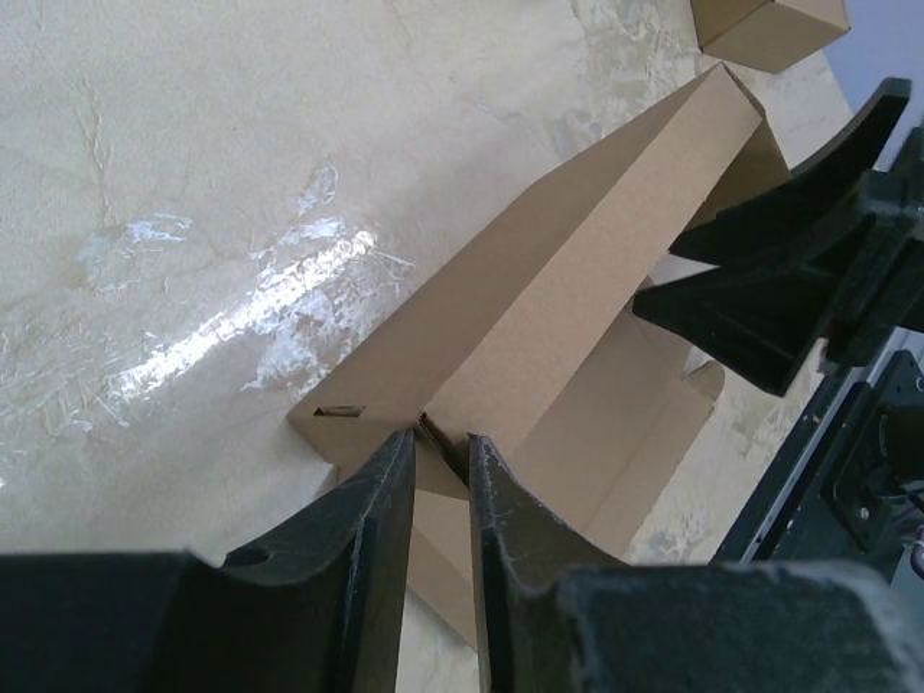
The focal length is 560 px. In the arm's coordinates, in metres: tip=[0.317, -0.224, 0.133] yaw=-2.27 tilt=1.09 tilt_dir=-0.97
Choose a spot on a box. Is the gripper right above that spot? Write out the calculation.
Box: at (514, 347)
Spot straight below the gripper: (440, 444)
Error right in the picture ~ 0.019 m
Error up in the picture ~ 0.027 m
Picture right, in the arm's axes = (cos(yaw), sin(yaw)) = (cos(-2.27), sin(-2.27)) = (-0.644, -0.765)
Picture up, in the arm's axes = (-sin(yaw), cos(yaw)) = (0.765, -0.644)
Move = error right * picture right + error up * picture up = 0.019 * (-0.644, -0.765) + 0.027 * (0.765, -0.644) = (0.008, -0.032) m
Goal = tip + move = (0.317, -0.224) + (0.008, -0.032) = (0.325, -0.256) m
Length of the move = sqrt(0.008**2 + (-0.032)**2) = 0.033 m
Lined up (within 0.02 m)? 0.033 >= 0.02, so no
